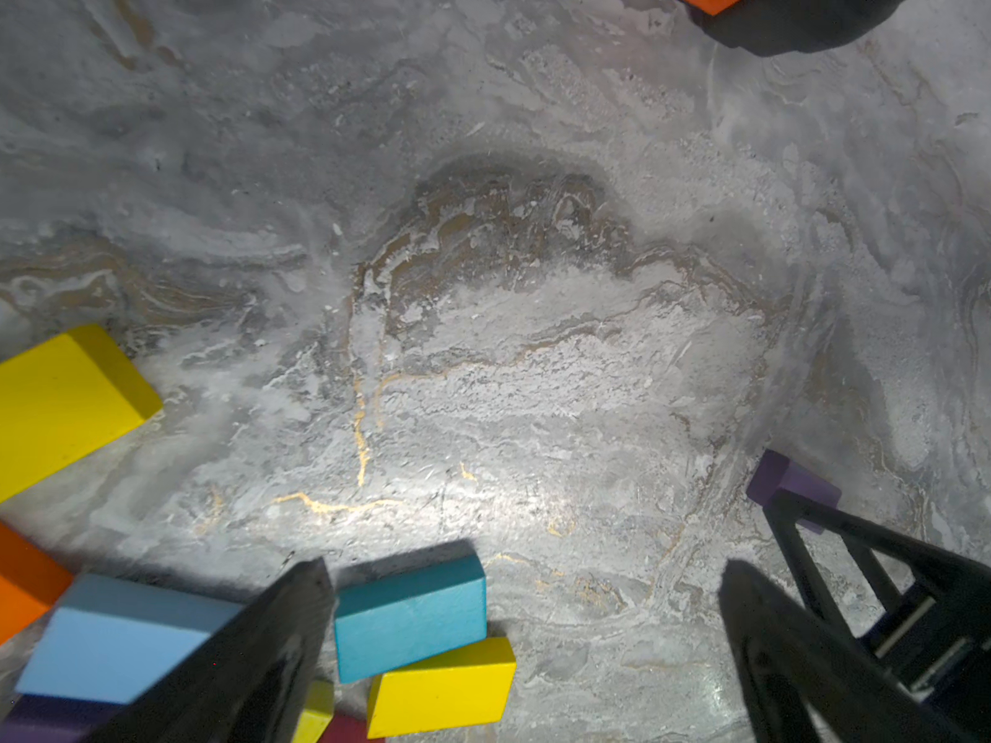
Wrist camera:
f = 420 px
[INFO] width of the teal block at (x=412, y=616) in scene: 3.5 centimeters
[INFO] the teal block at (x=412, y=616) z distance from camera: 16.7 centimeters
